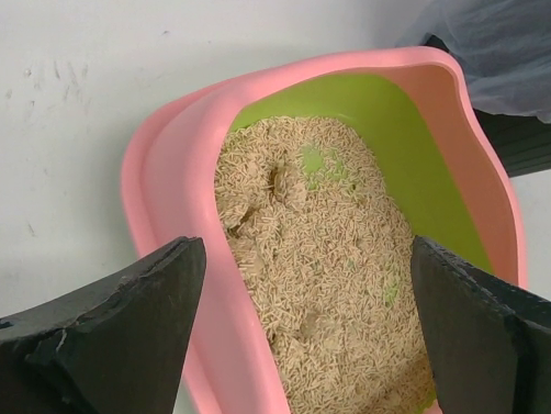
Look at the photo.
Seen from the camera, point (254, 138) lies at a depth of 37.5 cm.
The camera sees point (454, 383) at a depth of 10.3 cm.
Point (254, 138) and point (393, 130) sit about 13.7 cm from each other.
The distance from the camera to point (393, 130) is 40.7 cm.
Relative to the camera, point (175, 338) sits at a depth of 12.4 cm.
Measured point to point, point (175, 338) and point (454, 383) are 7.5 cm apart.
